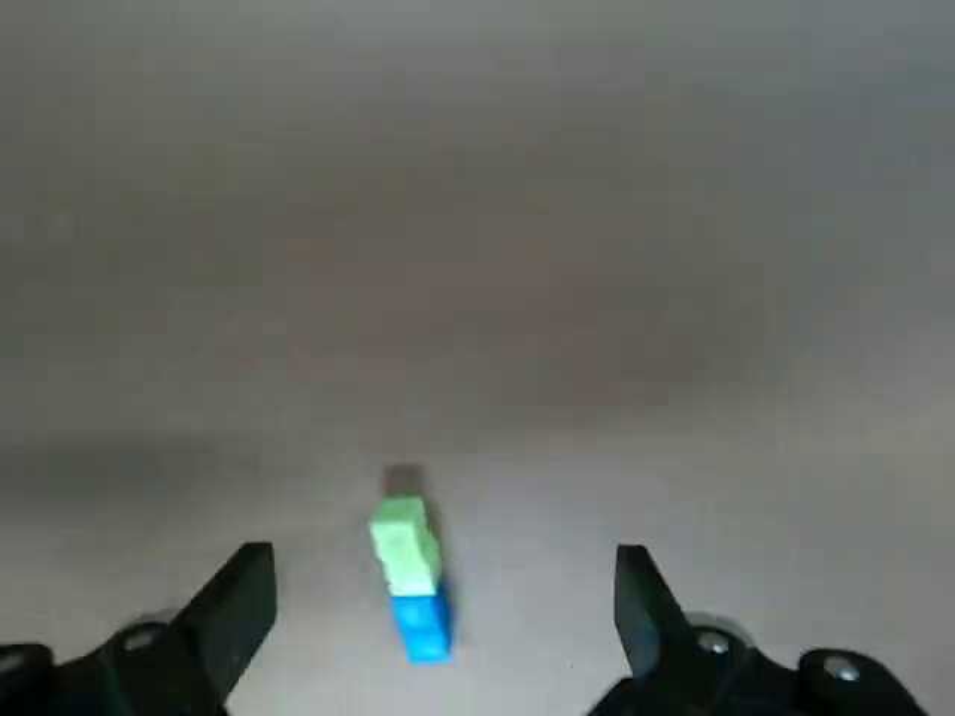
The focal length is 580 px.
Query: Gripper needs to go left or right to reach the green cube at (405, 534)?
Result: Left
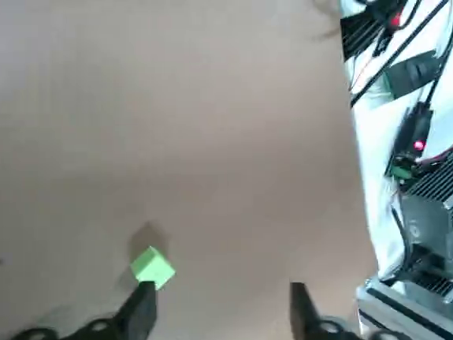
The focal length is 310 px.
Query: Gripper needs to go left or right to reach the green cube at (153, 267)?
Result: Left
